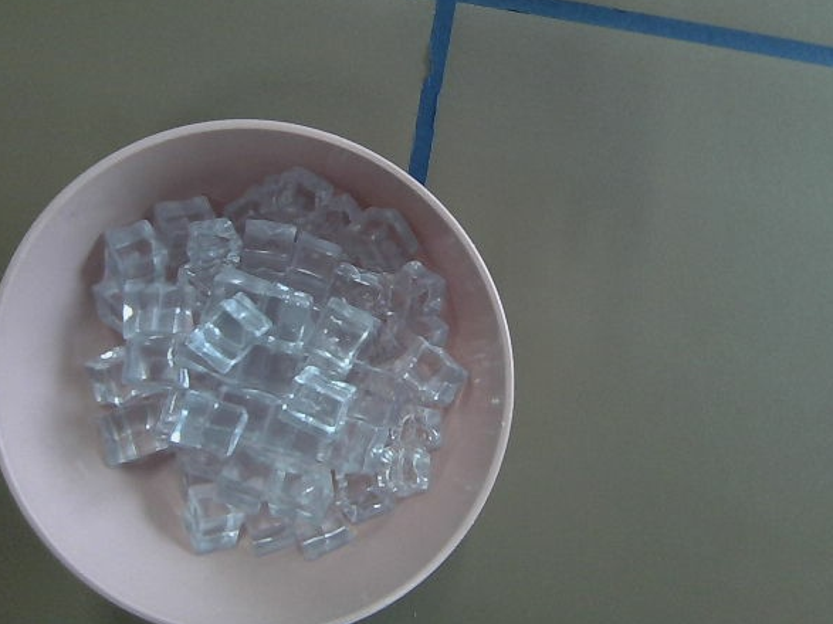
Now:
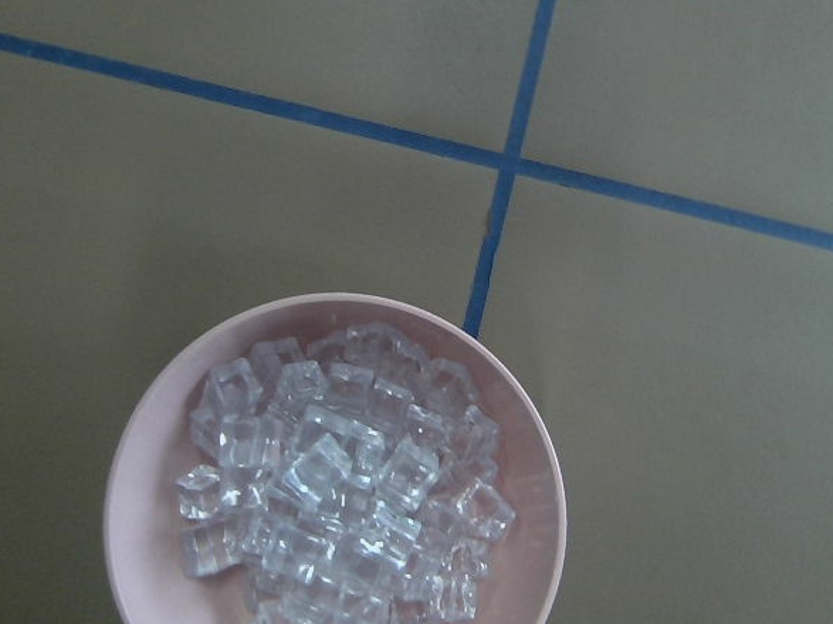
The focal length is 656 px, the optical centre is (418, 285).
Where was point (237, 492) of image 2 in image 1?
[146, 365]
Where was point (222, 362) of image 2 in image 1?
[118, 223]
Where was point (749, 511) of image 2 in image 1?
[739, 367]
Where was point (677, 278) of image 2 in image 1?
[649, 111]
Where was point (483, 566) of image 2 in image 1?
[436, 435]
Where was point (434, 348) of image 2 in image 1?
[367, 195]
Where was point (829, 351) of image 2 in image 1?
[826, 183]
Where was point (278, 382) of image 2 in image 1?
[187, 245]
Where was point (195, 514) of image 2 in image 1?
[110, 398]
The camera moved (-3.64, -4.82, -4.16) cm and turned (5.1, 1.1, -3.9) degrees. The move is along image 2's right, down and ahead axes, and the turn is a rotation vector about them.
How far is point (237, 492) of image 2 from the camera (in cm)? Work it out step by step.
Same point in image 1: (146, 365)
Lens distortion: small
Without the rotation = (146, 365) rotated by (-5.1, -1.1, 3.9) degrees = (120, 406)
Shift in x = 120 - 237 = -117 px
Pixels from centre = 120 - 418 = -298 px
Depth = (focal length * move right - pixels from centre * move ahead) / shift = (656 * (-3.64) - (-298) * (-4.16)) / (-117) = (-2387.84 - 1239.68) / (-117) = -3627.52 / (-117) = 31.0 cm
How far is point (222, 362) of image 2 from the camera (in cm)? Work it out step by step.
Same point in image 1: (118, 223)
Lens distortion: small
Without the rotation = (118, 223) rotated by (-5.1, -1.1, 3.9) degrees = (107, 261)
Shift in x = 107 - 222 = -115 px
Pixels from centre = 107 - 418 = -311 px
Depth = (focal length * move right - pixels from centre * move ahead) / shift = (656 * (-3.64) - (-311) * (-4.16)) / (-115) = (-2387.84 - 1293.76) / (-115) = -3681.6 / (-115) = 32.0 cm
